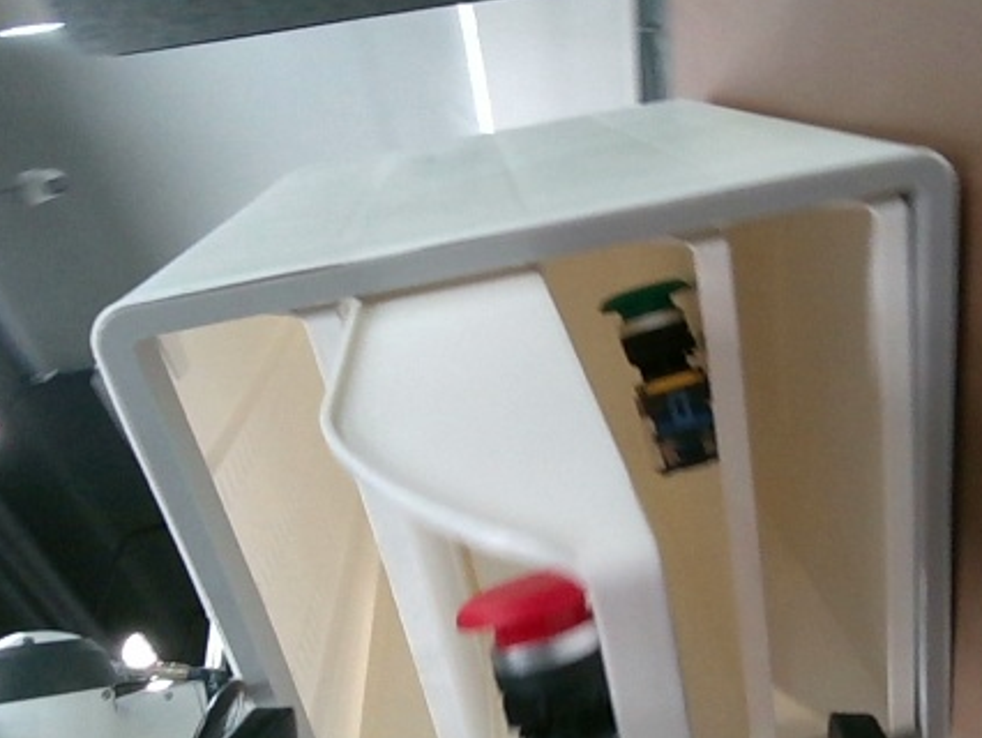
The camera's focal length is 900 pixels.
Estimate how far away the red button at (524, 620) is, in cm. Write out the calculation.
Real size: about 1.7 cm
Endpoints: (511, 579), (533, 645)
Apparent size = sqrt((533 - 511)^2 + (645 - 579)^2) = 70 px
Depth = focal length * real size / apparent size = 900 * 1.7 / 70 = 21.9 cm
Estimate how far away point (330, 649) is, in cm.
41.4
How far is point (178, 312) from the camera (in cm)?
27.7
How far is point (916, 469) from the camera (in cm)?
35.6
